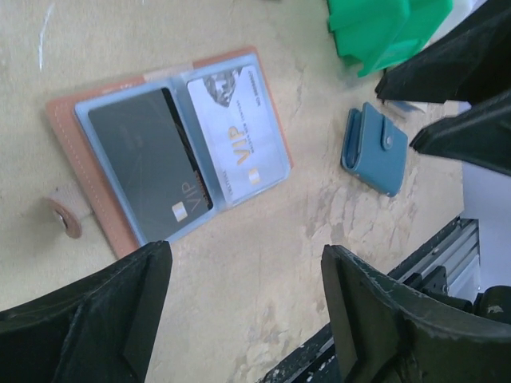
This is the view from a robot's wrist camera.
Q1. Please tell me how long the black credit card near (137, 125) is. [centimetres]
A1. 8.4 cm.

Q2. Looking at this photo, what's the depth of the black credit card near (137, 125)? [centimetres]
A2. 19.9 cm.

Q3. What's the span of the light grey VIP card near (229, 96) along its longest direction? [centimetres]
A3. 8.9 cm.

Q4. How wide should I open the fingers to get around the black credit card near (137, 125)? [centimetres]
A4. 5.1 cm.

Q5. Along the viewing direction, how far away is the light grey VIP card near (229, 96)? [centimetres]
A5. 23.5 cm.

